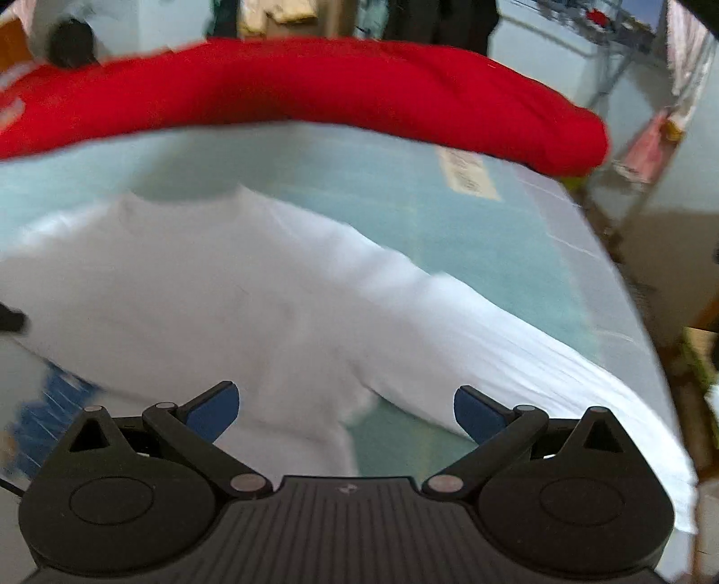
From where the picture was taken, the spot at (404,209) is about 0.371 m away.
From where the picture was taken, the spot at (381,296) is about 0.274 m away.
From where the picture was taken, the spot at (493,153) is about 0.496 m away.
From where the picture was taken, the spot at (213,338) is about 0.231 m away.
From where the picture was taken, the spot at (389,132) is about 0.493 m away.
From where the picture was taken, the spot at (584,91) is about 1.586 m away.
